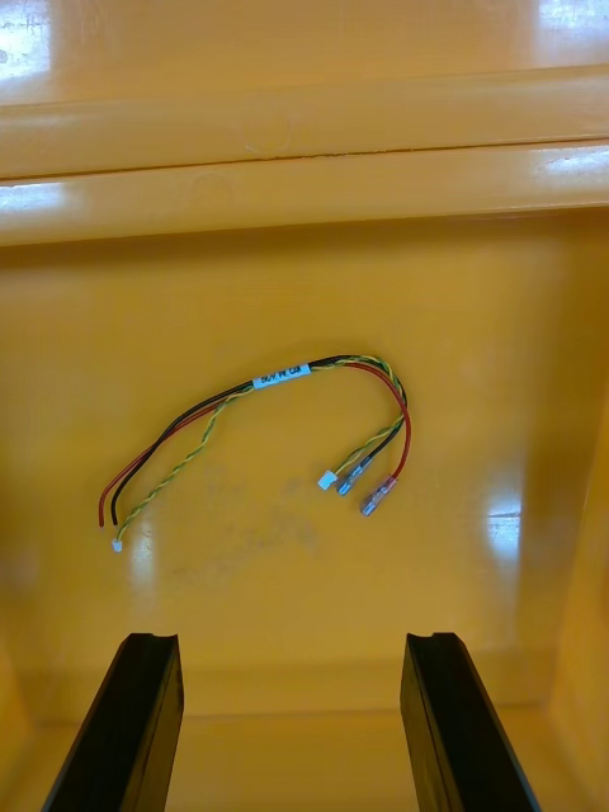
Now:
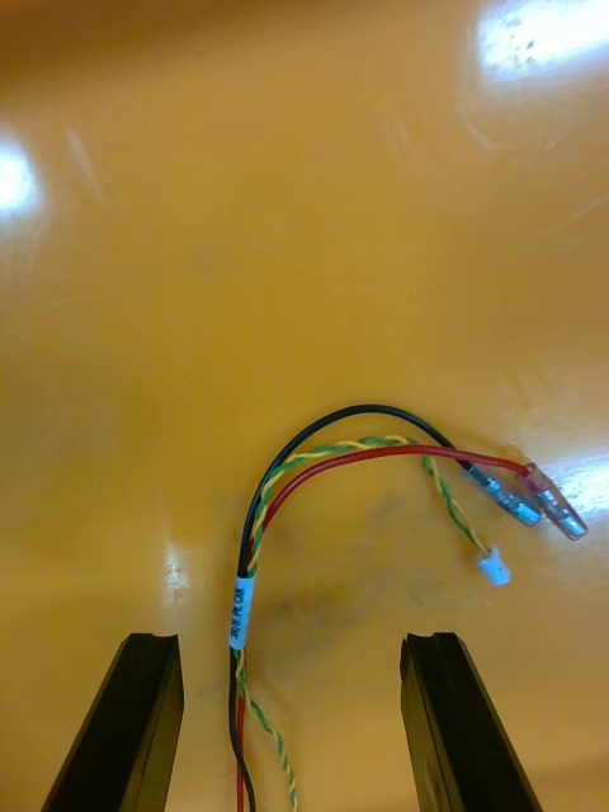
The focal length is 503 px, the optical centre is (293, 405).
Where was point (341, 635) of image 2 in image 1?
[259, 552]
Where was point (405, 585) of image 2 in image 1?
[297, 530]
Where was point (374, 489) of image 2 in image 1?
[287, 474]
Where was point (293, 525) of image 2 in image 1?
[242, 486]
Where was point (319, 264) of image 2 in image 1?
[273, 362]
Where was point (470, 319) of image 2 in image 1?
[344, 399]
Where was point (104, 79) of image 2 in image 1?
[190, 270]
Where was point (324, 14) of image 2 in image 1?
[291, 260]
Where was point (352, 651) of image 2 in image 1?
[263, 563]
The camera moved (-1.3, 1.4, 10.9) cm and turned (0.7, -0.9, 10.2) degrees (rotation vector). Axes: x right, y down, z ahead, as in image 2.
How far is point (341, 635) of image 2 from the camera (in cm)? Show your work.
Match in image 1: (259, 552)
Lens distortion: small
Without the rotation = (259, 552) rotated by (-0.7, 0.9, -10.2) degrees = (294, 562)
Parallax in y = 562 − 635 = -73 px
Pixels from centre = 562 − 405 = 157 px
Depth = (focal length × move down − pixels from centre × move ahead) ÷ parallax = (503 × 1.4 − 157 × 10.9) ÷ (-73) = (704.2 − 1711.3) ÷ (-73) = -1007.1 ÷ (-73) = 13.8 cm
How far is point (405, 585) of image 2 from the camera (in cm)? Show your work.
Match in image 1: (297, 530)
Lens distortion: small
Without the rotation = (297, 530) rotated by (-0.7, 0.9, -10.2) degrees = (328, 533)
Parallax in x = 328 − 405 = -77 px
Pixels from centre = 328 − 293 = 35 px
Depth = (focal length × move right − pixels from centre × move ahead) ÷ parallax = (503 × (-1.3) − 35 × 10.9) ÷ (-77) = (-653.9 − 381.5) ÷ (-77) = -1035.4 ÷ (-77) = 13.4 cm
